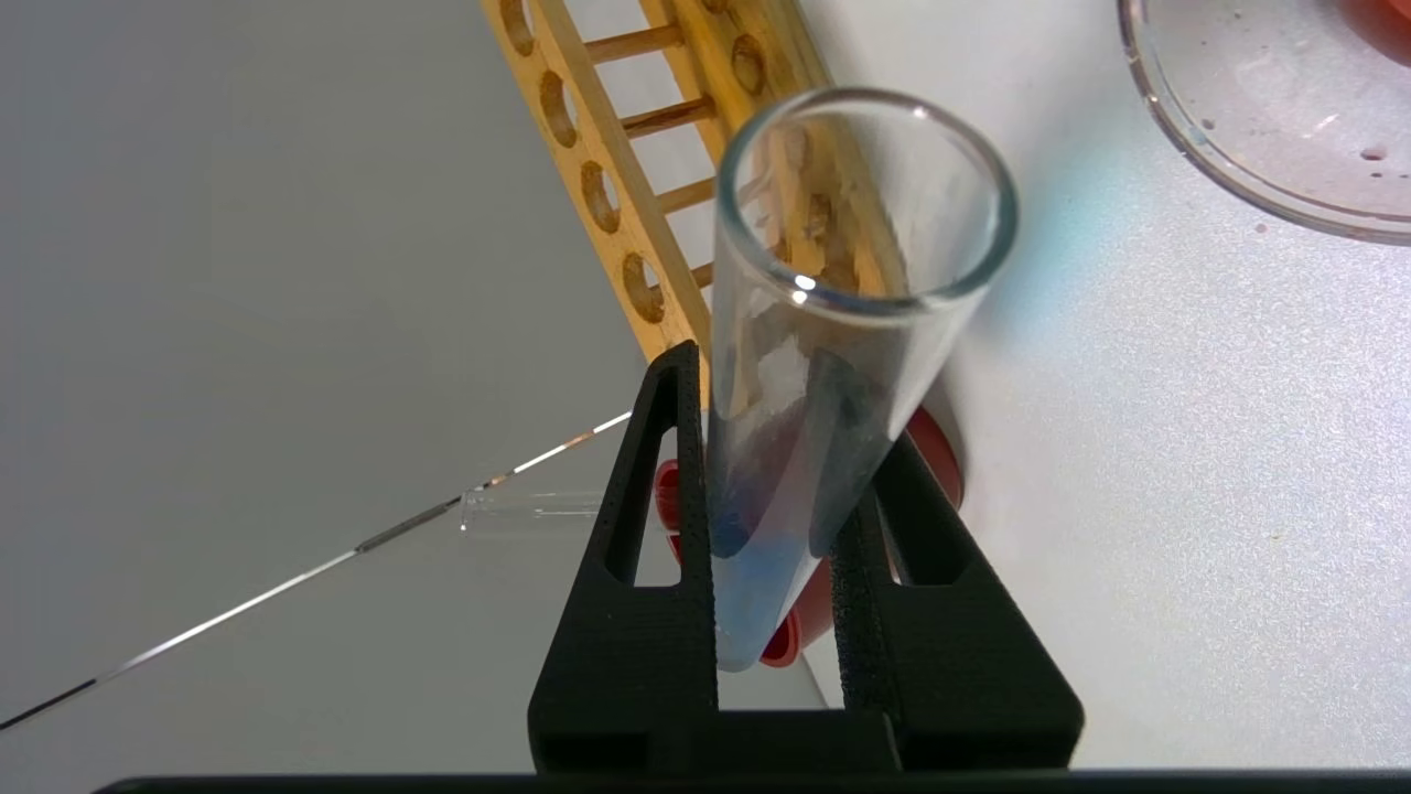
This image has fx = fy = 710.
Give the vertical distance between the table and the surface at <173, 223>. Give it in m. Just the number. 0.206
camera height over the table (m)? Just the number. 0.173
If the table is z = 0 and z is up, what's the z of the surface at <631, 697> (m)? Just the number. 0.163
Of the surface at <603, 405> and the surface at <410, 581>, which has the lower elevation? surface at <603, 405>
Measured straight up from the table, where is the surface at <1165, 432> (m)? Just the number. 0.000
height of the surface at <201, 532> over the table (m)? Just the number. 0.254
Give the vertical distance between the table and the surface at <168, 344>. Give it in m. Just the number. 0.231
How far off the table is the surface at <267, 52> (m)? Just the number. 0.133
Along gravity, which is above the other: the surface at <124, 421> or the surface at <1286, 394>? surface at <124, 421>
